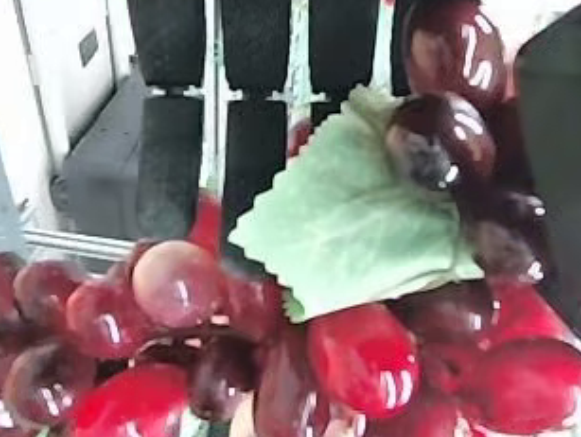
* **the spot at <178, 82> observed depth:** 11.4 centimetres.
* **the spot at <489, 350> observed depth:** 10.8 centimetres.
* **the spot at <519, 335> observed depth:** 10.7 centimetres.
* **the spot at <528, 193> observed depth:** 9.0 centimetres.
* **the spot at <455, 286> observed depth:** 10.2 centimetres.
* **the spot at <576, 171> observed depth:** 6.8 centimetres.
